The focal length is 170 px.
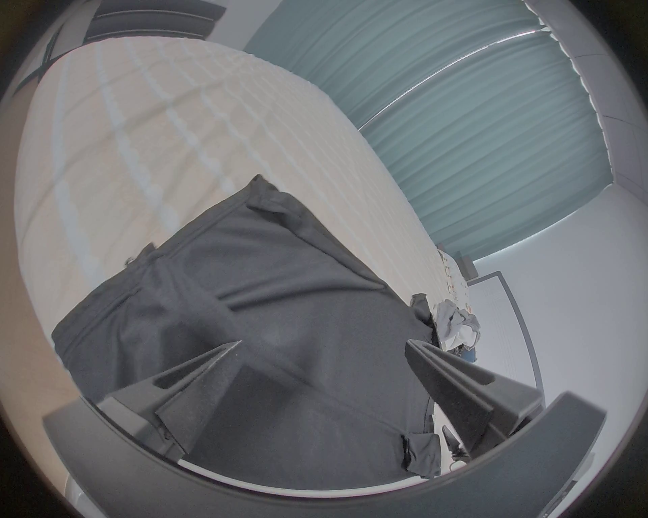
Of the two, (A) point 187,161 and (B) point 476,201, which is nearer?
(A) point 187,161

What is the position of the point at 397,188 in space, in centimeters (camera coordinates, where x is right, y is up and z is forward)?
(49.2, 47.0, 104.7)

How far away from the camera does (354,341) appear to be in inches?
8.51

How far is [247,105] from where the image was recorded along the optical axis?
0.829ft

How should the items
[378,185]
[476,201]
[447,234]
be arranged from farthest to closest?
[447,234] → [476,201] → [378,185]

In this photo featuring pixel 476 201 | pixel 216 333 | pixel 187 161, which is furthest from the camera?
pixel 476 201

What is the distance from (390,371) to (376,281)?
15.5 cm

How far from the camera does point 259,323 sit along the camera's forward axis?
142 mm

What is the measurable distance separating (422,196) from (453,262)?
25.63 inches

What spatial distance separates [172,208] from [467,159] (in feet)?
5.956

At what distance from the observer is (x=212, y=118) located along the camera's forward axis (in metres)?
0.183

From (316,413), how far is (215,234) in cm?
19.8

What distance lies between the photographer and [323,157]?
0.383 m

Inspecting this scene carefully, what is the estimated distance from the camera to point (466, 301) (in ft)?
2.967

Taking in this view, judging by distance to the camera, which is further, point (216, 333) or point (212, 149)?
point (212, 149)

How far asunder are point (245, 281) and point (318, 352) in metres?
0.106

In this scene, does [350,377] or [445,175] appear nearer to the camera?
[350,377]

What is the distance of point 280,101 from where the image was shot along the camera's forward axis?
0.362 metres

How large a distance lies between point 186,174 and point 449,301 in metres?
0.976

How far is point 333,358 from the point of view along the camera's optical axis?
184mm

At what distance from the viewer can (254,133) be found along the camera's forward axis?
0.779ft

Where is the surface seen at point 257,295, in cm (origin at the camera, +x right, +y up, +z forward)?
(-5.8, -3.2, 15.1)

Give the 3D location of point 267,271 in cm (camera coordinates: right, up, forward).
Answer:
(-5.4, -1.1, 16.8)
